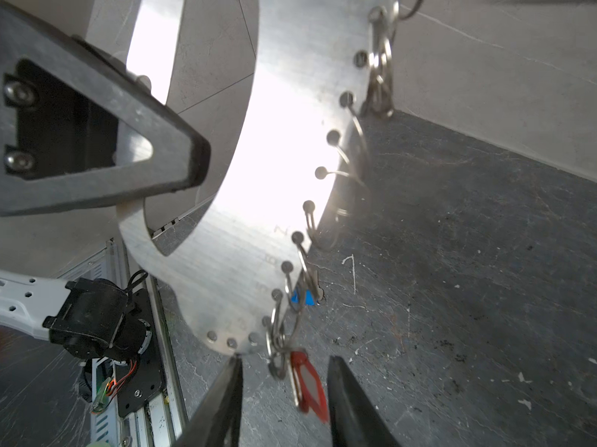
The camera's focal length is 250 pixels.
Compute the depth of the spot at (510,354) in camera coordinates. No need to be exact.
31 centimeters
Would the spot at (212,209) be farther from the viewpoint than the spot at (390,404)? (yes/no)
no
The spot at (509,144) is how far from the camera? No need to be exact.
53 centimeters
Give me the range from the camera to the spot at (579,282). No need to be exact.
35 centimeters
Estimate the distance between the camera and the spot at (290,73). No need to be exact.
8 centimeters
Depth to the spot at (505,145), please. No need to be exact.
54 centimeters
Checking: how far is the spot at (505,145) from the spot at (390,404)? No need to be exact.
53 centimeters
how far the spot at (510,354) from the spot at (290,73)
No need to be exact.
40 centimeters
